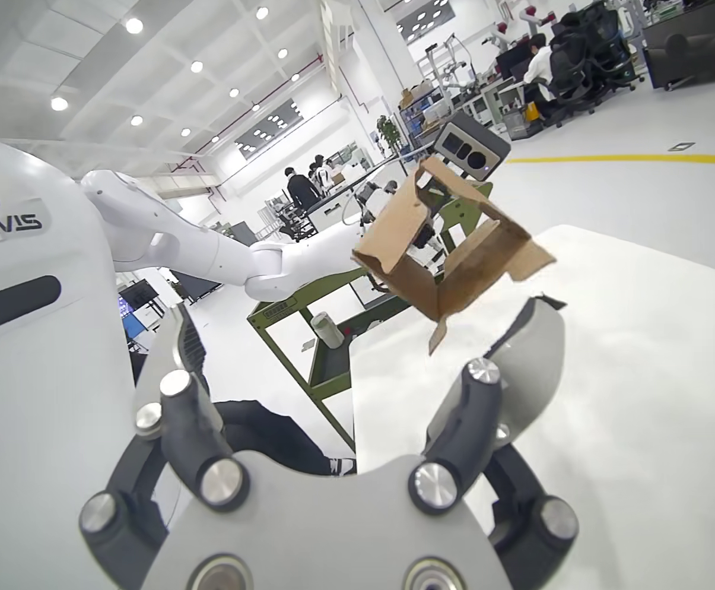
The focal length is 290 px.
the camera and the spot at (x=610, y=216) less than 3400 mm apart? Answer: Yes
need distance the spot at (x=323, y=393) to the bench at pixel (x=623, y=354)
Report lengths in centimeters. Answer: 73.7 cm
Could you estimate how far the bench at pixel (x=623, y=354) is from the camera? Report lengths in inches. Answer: 14.7 in
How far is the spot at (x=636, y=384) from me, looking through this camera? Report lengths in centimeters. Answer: 33.7 cm
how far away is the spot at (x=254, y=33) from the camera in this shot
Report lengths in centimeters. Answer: 455.9 cm
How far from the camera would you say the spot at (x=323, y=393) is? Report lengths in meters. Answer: 0.895 m
